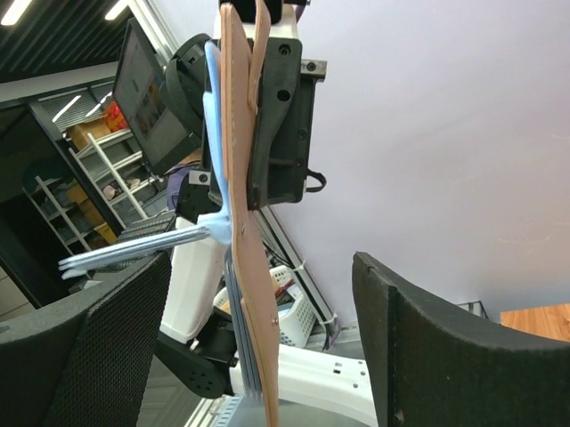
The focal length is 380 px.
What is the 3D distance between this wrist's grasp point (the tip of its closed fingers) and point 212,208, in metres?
0.213

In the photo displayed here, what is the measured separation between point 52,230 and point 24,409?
4.558 m

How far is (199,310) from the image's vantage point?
44.7 cm

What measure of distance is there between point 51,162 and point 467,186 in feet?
14.828

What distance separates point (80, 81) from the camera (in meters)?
4.227

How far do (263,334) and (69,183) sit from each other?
4.645m

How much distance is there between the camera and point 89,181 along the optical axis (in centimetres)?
404.8

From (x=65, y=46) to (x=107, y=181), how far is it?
141.6 cm

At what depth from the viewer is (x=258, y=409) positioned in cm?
72.7

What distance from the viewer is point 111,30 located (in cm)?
409.0

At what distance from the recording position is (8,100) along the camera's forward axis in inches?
145.48

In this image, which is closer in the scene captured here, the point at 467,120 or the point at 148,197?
the point at 467,120

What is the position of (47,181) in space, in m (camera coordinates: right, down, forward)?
(-2.553, -0.340, 4.027)

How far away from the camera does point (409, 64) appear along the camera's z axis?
56.2 cm

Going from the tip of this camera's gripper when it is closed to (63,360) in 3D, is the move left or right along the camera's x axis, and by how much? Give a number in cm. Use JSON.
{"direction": "left", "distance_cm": 3.4}

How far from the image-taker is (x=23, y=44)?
3384 millimetres

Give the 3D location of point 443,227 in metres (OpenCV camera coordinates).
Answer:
(0.267, 0.023, 0.654)

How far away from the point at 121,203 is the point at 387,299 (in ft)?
14.674

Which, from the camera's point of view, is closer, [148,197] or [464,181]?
[464,181]

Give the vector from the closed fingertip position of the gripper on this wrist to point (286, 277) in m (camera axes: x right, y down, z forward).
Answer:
(0.012, 0.141, 0.817)

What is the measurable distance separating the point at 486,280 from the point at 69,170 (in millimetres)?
4481

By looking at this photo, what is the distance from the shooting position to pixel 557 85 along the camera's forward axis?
50.6 cm

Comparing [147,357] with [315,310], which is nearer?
[147,357]

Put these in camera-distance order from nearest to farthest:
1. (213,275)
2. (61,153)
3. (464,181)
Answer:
(213,275) → (464,181) → (61,153)

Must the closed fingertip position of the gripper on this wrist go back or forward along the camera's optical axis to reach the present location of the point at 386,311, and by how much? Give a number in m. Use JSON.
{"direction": "back", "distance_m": 0.044}

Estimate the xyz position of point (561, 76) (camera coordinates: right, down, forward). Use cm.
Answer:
(35.9, -17.9, 50.0)

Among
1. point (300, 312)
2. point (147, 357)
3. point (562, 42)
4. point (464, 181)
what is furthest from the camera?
point (300, 312)
